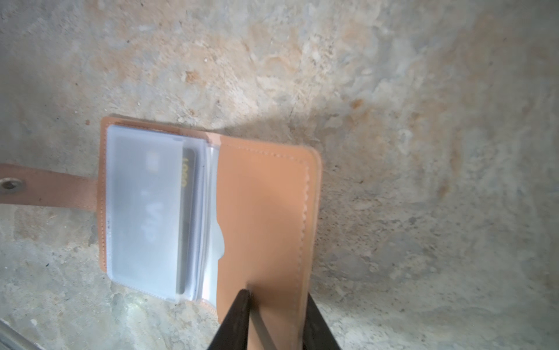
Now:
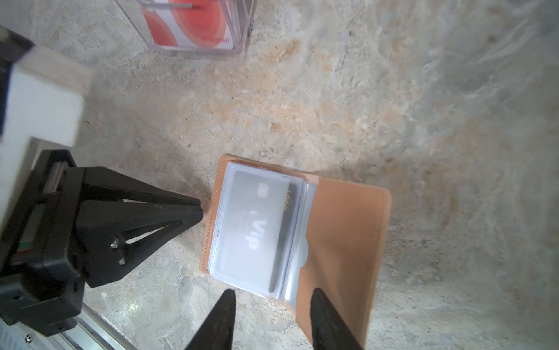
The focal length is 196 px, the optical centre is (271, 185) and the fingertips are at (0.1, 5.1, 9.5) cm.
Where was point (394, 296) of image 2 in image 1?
[375, 297]
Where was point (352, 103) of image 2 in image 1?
[295, 20]
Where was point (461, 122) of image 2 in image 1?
[466, 23]
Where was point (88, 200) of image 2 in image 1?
out of view
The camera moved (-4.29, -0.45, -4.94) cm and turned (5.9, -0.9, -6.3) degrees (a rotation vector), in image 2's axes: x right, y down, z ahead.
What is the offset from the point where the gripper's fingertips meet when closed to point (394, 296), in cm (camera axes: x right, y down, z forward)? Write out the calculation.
Same point in image 1: (375, 297)
Lens distortion: small
With the camera's turn undone = (375, 297) rotated by (-5.9, 0.9, 6.3) degrees = (371, 339)
Parallax in y = 339 - 296 = 43 px
Pixels from centre = 339 - 185 = 154 px
Depth = (focal length * move down - pixels from centre * move ahead) / parallax = (196 * (-0.45) - 154 * (-4.94)) / 43 = (-88.2 - (-760.76)) / 43 = 672.56 / 43 = 15.6 cm
Right of the camera: about 9.9 cm
Down from the camera: about 8.1 cm
From the fingertips = (right, down, depth) - fingertips = (9.9, 8.1, 15.6) - (0.1, 5.1, 9.5) = (9.8, 3.0, 6.1) cm
Is that point where the fingertips would close? no
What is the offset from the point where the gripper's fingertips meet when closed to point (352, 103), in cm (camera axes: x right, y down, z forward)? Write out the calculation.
Same point in image 1: (295, 20)
Lens distortion: small
With the camera's turn undone = (295, 20) rotated by (-5.9, 0.9, 6.3) degrees = (312, 55)
Parallax in y = 55 - 103 = -48 px
Pixels from centre = 55 - 185 = -130 px
Depth = (focal length * move down - pixels from centre * move ahead) / parallax = (196 * (-0.45) - (-130) * (-4.94)) / (-48) = (-88.2 - 642.2) / (-48) = -730.4 / (-48) = 15.2 cm
Right of the camera: about 6.3 cm
Down from the camera: about -5.9 cm
From the fingertips = (right, down, depth) - fingertips = (6.3, -5.9, 15.2) - (0.1, 5.1, 9.5) = (6.2, -11.0, 5.7) cm
Is that point where the fingertips would close? no
